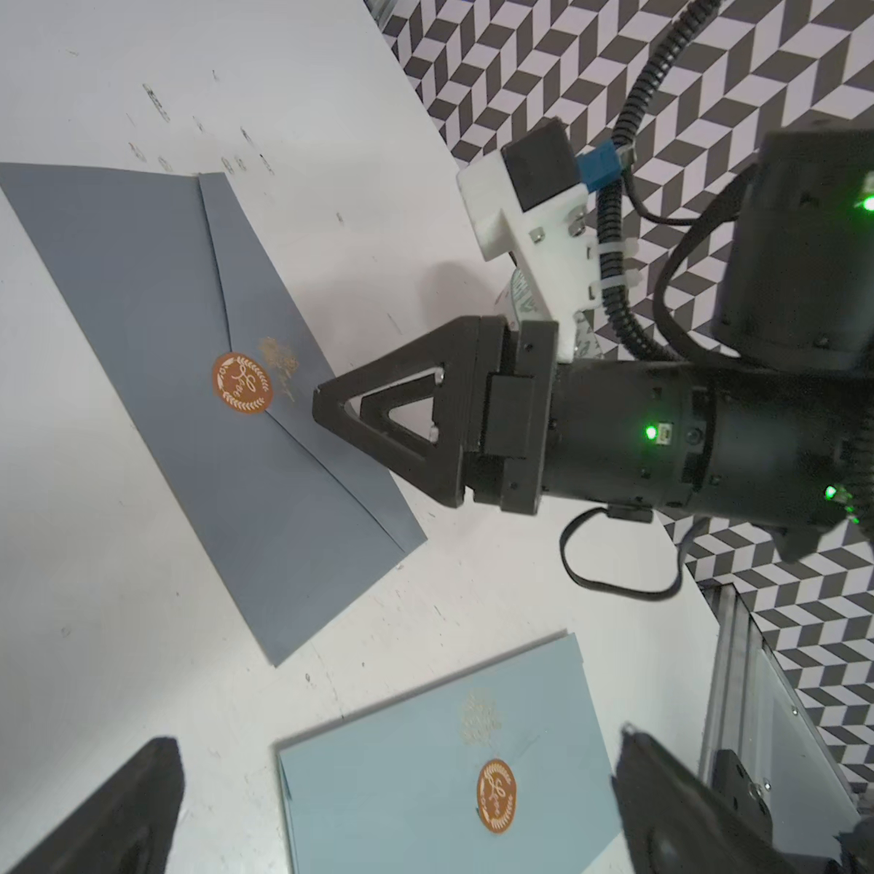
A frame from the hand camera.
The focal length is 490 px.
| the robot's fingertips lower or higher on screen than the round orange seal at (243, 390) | lower |
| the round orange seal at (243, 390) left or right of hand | left |
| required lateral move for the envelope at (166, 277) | left |
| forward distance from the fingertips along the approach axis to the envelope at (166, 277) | 18.6 centimetres |
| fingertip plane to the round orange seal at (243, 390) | 16.7 centimetres |
